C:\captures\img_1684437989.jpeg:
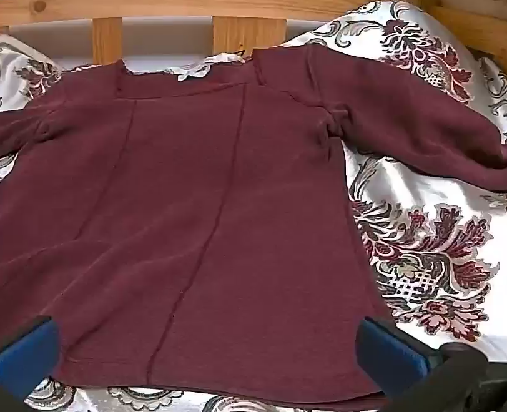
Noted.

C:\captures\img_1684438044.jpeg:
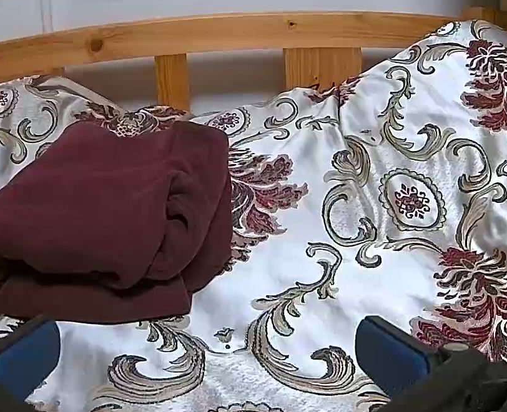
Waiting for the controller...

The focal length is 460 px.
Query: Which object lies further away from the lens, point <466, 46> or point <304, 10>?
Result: Checking point <466, 46> against point <304, 10>, the farther from the camera turns out to be point <304, 10>.
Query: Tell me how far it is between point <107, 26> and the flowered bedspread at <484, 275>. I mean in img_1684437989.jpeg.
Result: Point <107, 26> and the flowered bedspread at <484, 275> sit about 61.2 cm from each other.
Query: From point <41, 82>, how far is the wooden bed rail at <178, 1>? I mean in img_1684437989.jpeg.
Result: The distance from point <41, 82> to the wooden bed rail at <178, 1> is 24.1 cm.
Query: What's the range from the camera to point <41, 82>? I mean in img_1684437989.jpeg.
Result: The scene depth at point <41, 82> is 60.0 cm.
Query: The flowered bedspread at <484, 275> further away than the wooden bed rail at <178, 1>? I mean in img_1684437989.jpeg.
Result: No
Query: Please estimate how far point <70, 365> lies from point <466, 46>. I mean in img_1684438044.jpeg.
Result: The Euclidean distance from point <70, 365> to point <466, 46> measures 55.9 cm.
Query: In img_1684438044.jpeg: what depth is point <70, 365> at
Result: From the look of it, point <70, 365> is 25.9 cm from the camera.
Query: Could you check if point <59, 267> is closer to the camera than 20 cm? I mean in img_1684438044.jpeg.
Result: No
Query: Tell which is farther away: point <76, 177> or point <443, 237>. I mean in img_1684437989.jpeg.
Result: Of point <76, 177> and point <443, 237>, the one with the larger depth is point <76, 177>.
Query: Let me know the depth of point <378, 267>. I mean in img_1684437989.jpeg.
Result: Seen from the camera, point <378, 267> lies at a depth of 34.4 cm.
